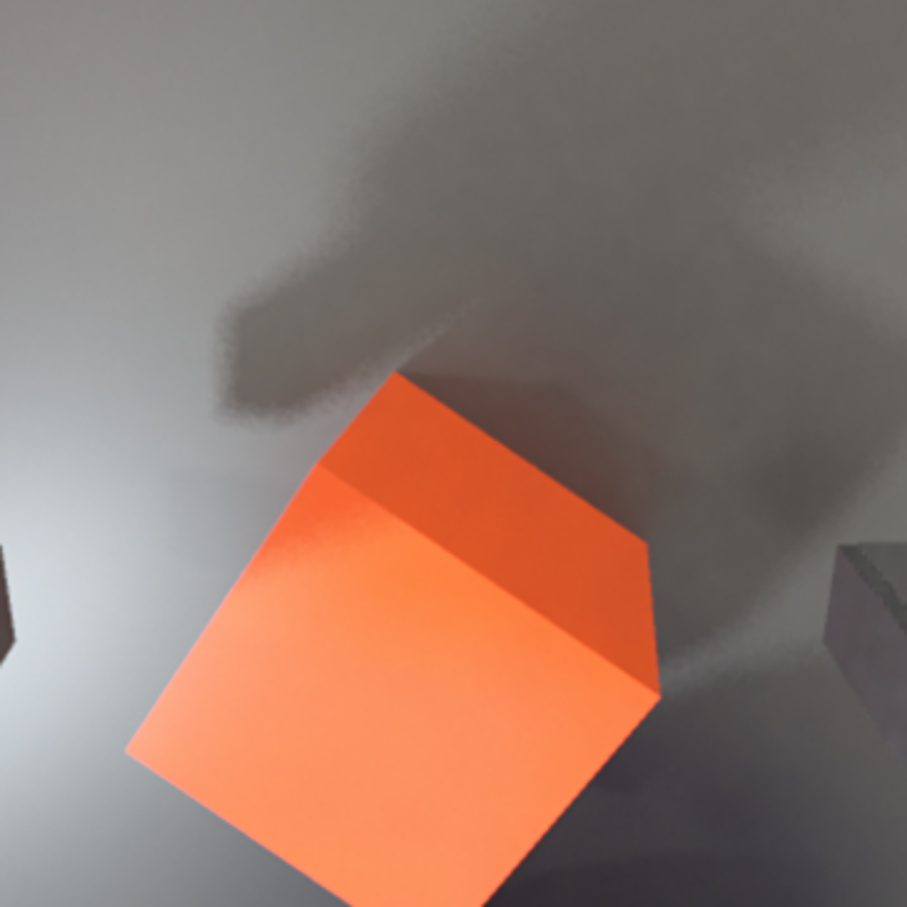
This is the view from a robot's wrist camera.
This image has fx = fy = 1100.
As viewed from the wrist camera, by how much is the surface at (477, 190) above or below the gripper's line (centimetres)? 4.8 cm up
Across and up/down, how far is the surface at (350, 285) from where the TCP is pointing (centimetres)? 1.0 cm to the left; 3.3 cm up
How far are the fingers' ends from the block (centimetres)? 1.9 cm
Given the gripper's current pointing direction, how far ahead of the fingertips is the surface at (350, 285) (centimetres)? 3.4 cm
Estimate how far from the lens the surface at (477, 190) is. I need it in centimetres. 16.0 cm
